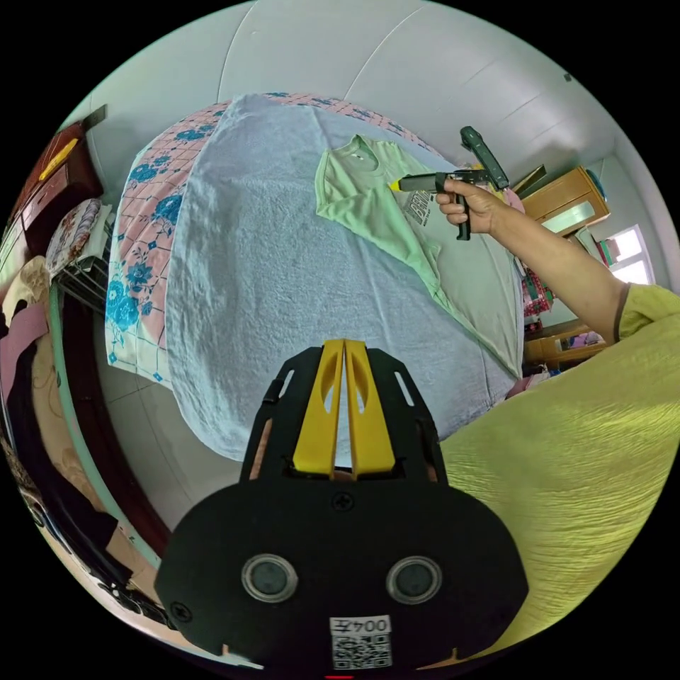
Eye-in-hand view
What depth would a depth sensor at the camera report for the point at 376,218? Measure in centimeters. Roughly is fine. Leave out the unit.
=> 38
How distant is the point at 440,355 from the point at 494,228? Measure in centimeters. Roughly is fine. Leave out the unit.
=> 26
Given 60 centimeters, is the point at 226,288 nearer the camera than that?
=> yes
In this picture, how far from the camera is the point at 386,277? Measure in centimeters. Roughly is fine. Leave out the unit.
=> 37
Estimate the distance that separates the point at 386,277 and the point at 226,288. Measure in centimeters. Roughly is fine. Leave out the unit.
=> 29
I'm trying to figure out if the point at 180,348 or the point at 440,355 is closer to the camera. Which?
=> point at 180,348
Does the point at 494,228 fall at a range of less than 50 centimeters from the camera?
=> yes
Give me the depth of the point at 204,309. Measure in centimeters. Roughly is fine. Leave out the unit.
=> 23
